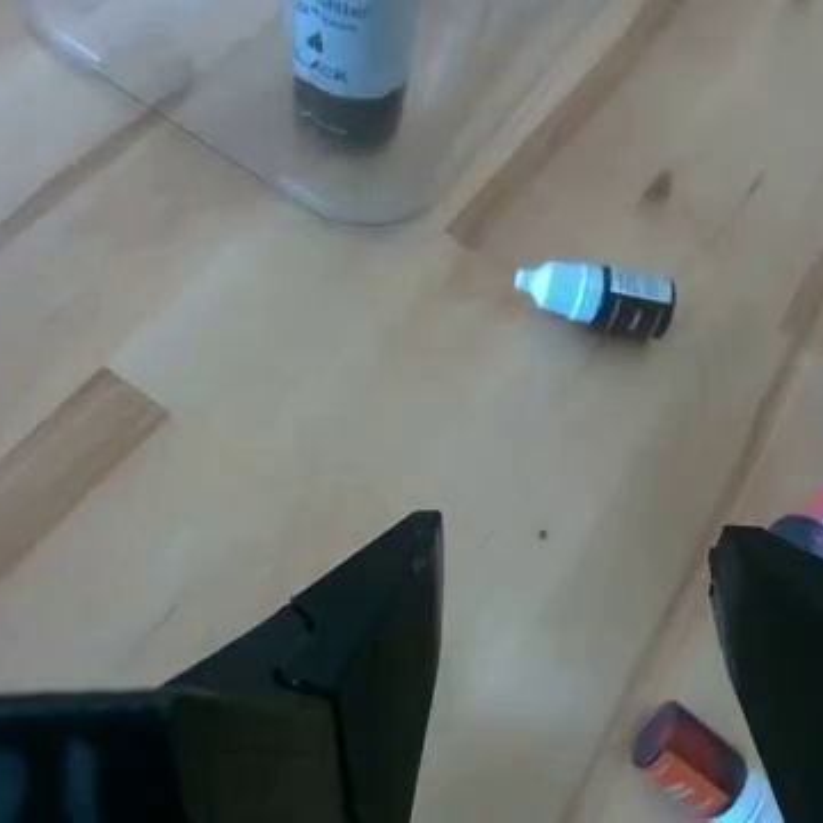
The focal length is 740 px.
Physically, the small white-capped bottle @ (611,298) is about 4.8cm in length.
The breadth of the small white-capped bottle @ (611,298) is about 1.8cm.
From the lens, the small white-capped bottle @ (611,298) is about 22.2cm away.
